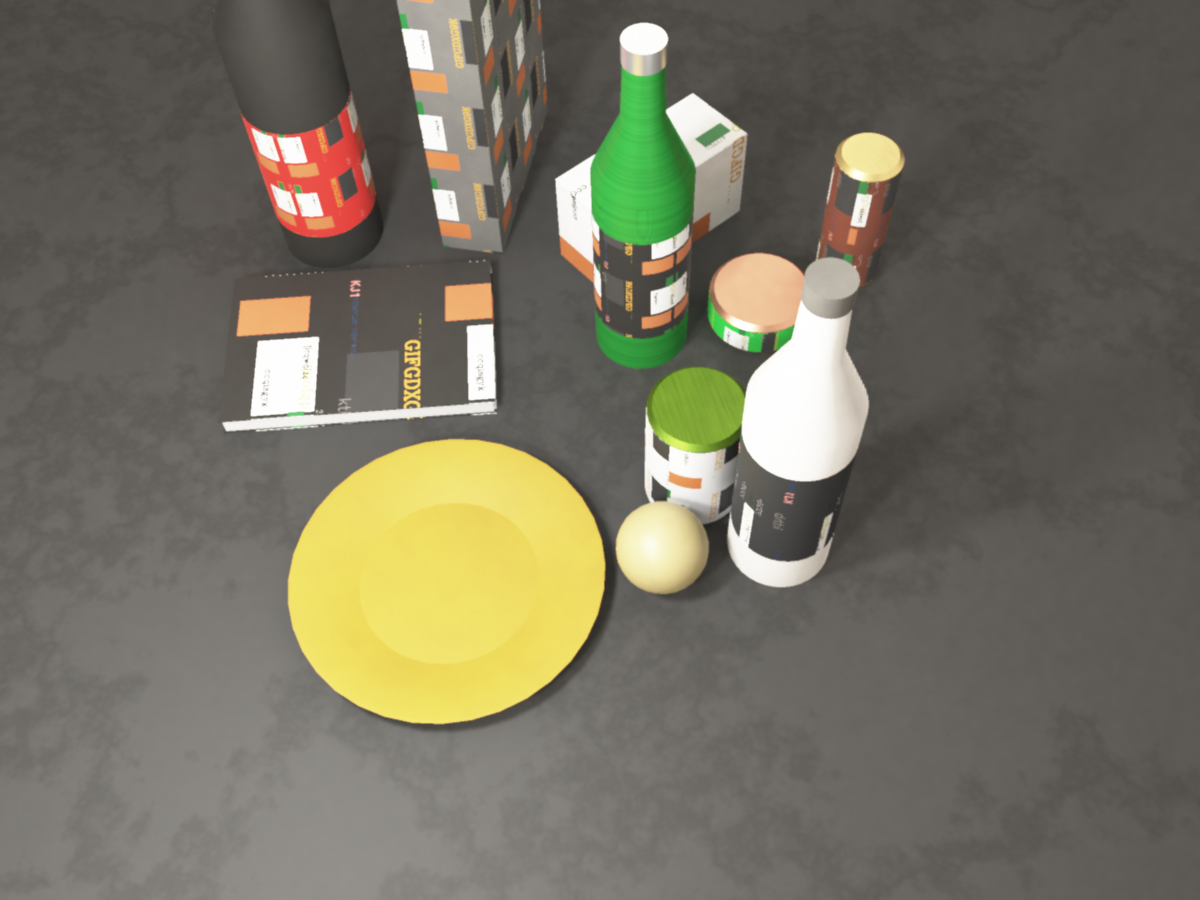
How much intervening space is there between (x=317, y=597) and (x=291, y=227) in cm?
34.0

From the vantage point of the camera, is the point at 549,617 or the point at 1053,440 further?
the point at 1053,440

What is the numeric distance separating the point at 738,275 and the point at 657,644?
1.067 ft

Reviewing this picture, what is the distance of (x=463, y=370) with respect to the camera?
100.1cm

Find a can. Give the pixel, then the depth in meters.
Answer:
(755, 301), 1.009 meters

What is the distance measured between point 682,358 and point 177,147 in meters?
0.536

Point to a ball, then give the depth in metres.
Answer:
[662,547], 0.856 metres

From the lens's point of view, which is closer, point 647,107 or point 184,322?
point 647,107

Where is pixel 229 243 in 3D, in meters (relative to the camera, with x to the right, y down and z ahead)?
(-0.332, -0.185, 1.104)

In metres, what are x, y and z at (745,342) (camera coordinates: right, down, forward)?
(0.119, -0.088, 1.011)

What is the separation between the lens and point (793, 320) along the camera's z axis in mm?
999

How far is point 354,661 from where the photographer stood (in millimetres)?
870

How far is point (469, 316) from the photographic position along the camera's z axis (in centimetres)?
103.1

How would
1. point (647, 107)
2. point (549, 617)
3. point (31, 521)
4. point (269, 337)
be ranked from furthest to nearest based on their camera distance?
point (269, 337) > point (31, 521) > point (549, 617) > point (647, 107)

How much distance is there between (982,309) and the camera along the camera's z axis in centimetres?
104.3

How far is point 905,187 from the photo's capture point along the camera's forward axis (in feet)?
3.681

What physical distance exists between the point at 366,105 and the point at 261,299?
263 millimetres

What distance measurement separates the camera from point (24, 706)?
870 mm

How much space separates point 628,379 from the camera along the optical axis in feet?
3.321
